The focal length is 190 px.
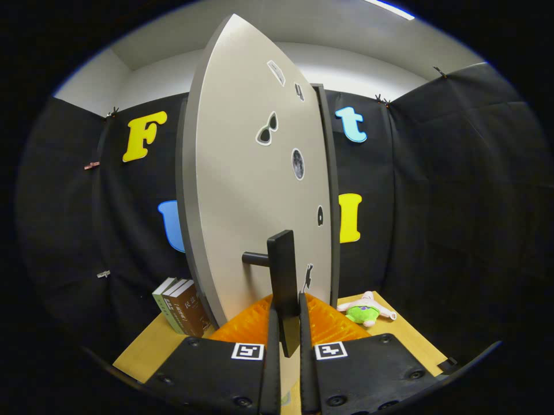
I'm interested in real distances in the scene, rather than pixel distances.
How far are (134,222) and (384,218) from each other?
1.43m

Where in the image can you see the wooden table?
[148, 351]

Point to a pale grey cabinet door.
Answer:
[245,184]

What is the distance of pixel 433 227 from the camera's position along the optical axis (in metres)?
0.75

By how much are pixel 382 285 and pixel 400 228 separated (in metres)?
0.55

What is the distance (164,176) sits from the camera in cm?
74.4

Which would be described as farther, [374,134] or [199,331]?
[374,134]

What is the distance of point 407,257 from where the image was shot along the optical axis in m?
0.96

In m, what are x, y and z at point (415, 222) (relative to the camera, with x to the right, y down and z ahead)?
(0.815, 0.096, 0.903)

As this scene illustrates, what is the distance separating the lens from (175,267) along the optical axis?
30.61 inches

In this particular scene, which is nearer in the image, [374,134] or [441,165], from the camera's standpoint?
[441,165]

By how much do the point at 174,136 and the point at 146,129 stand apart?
202 mm

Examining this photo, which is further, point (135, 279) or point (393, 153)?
point (393, 153)

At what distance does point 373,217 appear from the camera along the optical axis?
3.510ft

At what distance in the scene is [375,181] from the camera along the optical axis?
1.04 meters

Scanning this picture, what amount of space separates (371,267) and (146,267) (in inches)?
54.46

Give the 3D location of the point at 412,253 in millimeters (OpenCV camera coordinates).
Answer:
(832, 318, 914)

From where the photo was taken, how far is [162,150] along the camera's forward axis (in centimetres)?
73.2

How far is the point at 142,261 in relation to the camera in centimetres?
74.6
